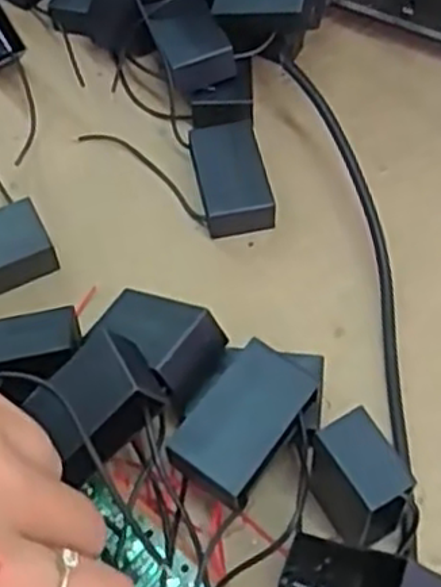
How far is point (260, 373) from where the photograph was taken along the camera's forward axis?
11.04 inches

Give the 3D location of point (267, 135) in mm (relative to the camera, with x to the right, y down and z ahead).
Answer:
(22, -74, 379)

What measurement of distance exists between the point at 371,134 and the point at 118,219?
0.123m

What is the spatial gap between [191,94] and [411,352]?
14.9 centimetres

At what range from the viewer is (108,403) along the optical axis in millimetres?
257

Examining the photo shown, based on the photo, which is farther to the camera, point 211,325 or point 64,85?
point 64,85

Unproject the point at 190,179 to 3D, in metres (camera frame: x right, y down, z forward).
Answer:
(-0.014, -0.051, 0.363)

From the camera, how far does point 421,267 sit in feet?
1.109

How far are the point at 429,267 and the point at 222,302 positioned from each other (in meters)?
0.087

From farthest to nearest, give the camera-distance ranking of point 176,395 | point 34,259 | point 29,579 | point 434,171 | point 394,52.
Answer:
point 394,52 → point 434,171 → point 34,259 → point 176,395 → point 29,579

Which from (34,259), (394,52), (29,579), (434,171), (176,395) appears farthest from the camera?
(394,52)

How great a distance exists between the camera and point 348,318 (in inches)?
12.88

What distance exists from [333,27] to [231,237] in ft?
0.455

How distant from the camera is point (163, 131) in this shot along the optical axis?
0.378 meters

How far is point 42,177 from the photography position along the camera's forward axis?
36.8 centimetres

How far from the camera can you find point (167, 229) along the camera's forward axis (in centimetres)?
35.1

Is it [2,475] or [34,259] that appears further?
[34,259]

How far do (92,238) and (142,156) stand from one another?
0.156ft

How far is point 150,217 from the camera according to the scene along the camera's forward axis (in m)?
0.356

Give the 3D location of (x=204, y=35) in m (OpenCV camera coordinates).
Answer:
(-0.007, -0.115, 0.358)

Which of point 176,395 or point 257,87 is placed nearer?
point 176,395

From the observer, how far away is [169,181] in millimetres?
365

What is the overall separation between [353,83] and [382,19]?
3.5 cm
